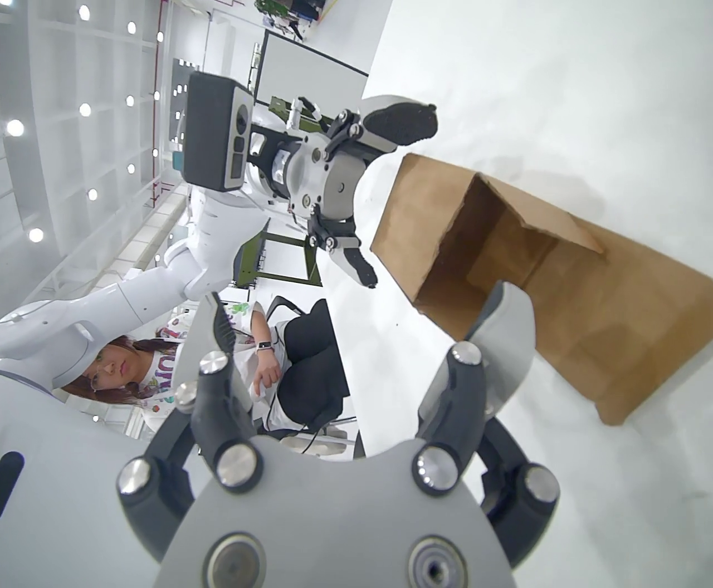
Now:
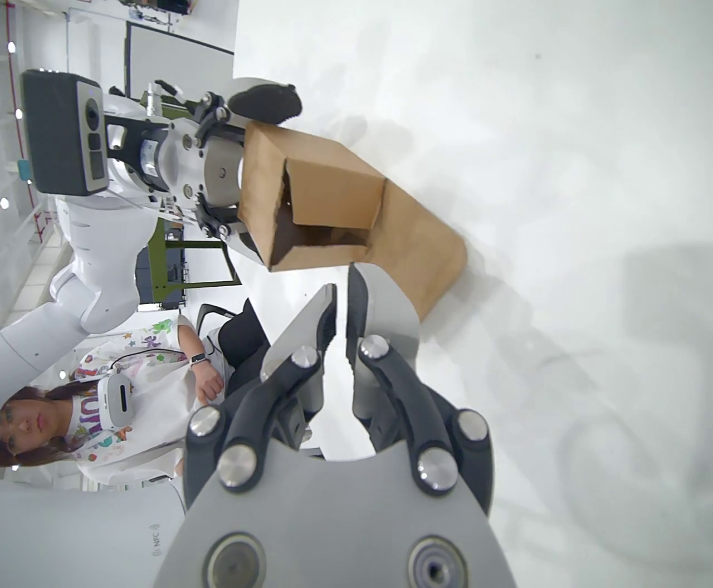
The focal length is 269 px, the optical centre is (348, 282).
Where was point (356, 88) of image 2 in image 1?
[516, 124]
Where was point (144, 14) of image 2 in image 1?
[276, 22]
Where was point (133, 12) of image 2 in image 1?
[267, 19]
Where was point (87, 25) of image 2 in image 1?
[225, 27]
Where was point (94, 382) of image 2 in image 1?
[175, 344]
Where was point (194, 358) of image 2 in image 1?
[261, 344]
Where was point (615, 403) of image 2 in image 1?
out of view
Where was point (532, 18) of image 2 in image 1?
out of view
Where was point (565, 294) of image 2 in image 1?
out of view
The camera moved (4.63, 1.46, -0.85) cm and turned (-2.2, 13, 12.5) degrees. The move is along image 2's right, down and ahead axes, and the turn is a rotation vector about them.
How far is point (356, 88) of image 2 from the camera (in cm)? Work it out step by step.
Same point in image 1: (516, 124)
Lens distortion: too large to triangulate
Depth ~ 21.9 cm
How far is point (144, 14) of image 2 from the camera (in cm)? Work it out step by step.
Same point in image 1: (276, 22)
Lens distortion: too large to triangulate
Depth ~ 349.1 cm
